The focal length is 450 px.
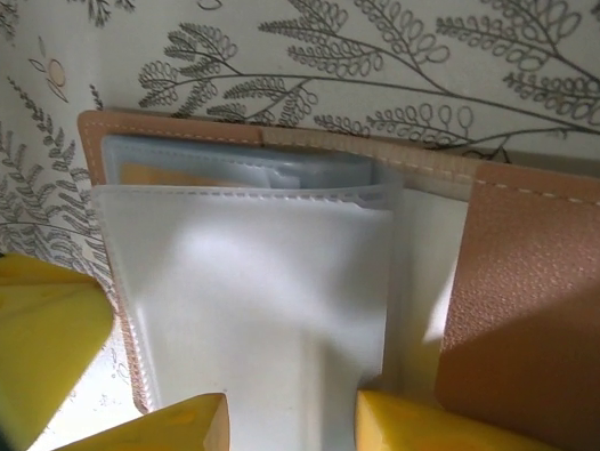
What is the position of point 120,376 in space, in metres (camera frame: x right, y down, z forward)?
(-0.069, 0.058, 0.167)

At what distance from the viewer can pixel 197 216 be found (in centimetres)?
9.0

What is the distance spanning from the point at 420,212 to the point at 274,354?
0.043 meters

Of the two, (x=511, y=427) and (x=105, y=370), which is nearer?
(x=511, y=427)

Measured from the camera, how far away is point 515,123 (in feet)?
0.225

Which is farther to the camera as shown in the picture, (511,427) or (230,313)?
(230,313)

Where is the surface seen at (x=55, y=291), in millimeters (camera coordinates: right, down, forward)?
(-64, 17, 113)

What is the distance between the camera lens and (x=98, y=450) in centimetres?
6.6

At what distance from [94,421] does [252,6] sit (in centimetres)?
19.2

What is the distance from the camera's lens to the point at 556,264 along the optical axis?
62 millimetres

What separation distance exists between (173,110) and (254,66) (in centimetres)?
2.7

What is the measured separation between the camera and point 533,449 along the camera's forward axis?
0.065 meters

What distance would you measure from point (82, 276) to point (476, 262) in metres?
0.107

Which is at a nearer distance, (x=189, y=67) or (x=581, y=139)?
(x=581, y=139)

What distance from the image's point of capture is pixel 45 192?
151 millimetres

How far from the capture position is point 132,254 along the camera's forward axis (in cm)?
10.4

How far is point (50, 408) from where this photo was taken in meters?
0.106
